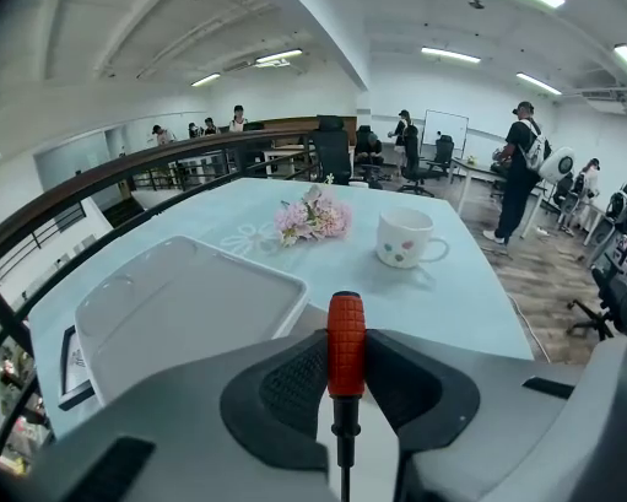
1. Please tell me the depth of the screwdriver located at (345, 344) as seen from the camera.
0.097 m
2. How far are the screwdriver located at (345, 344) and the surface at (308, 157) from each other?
2.356 m
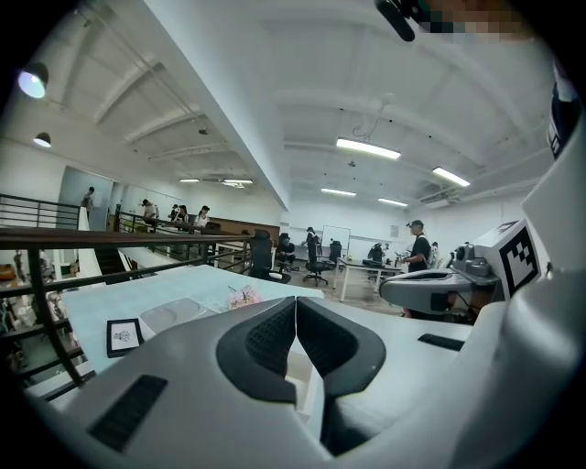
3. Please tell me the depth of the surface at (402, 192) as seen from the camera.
4.757 m
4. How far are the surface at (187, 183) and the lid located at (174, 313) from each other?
7.117 m
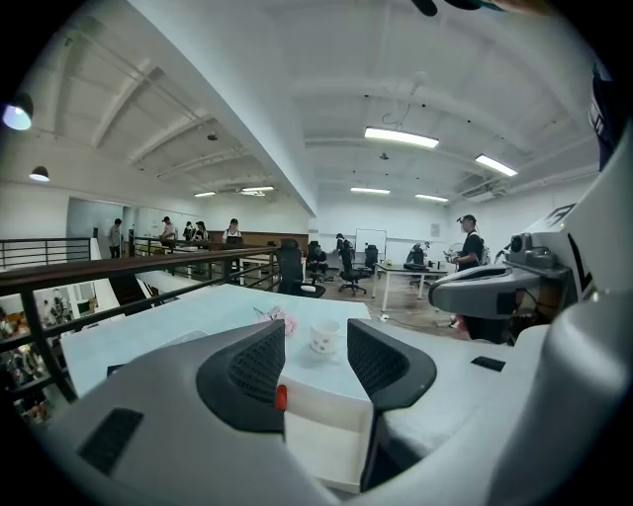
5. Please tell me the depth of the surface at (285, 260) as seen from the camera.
2.118 m
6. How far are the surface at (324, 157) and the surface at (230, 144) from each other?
2.401 m
